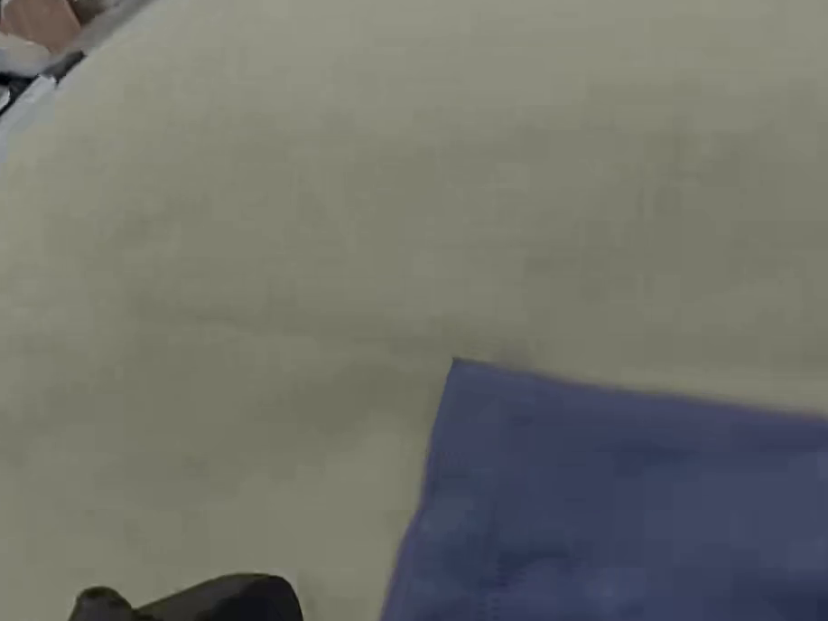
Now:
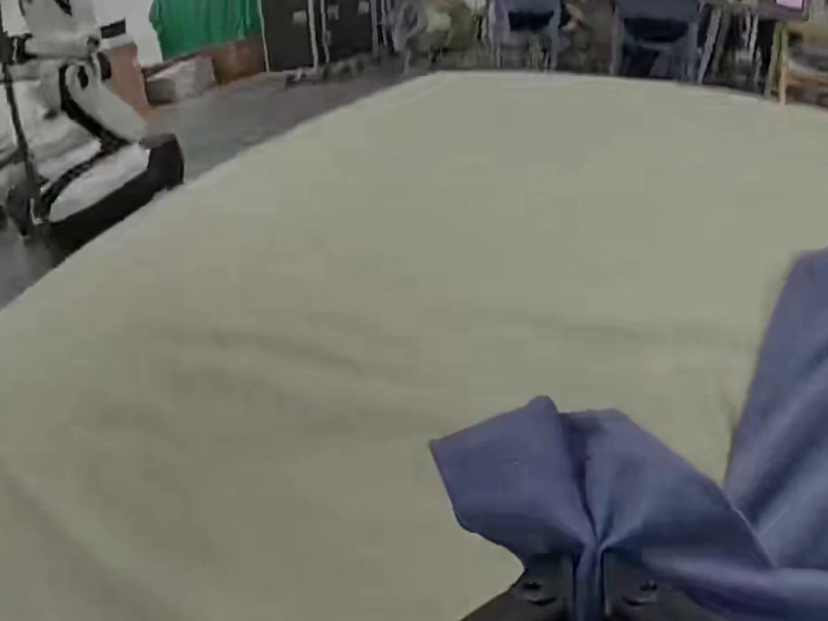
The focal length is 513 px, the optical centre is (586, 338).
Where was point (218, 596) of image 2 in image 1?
out of view
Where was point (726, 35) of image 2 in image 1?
out of view
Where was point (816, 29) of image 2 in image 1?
out of view
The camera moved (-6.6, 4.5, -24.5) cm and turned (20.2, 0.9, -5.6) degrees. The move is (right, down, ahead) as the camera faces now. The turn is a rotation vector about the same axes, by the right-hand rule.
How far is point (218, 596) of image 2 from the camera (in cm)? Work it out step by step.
Match in image 1: out of view, so can't triangulate
Depth ≈ 19.0 cm
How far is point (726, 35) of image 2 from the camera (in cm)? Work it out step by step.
Match in image 1: out of view, so can't triangulate
Depth ≈ 344.5 cm
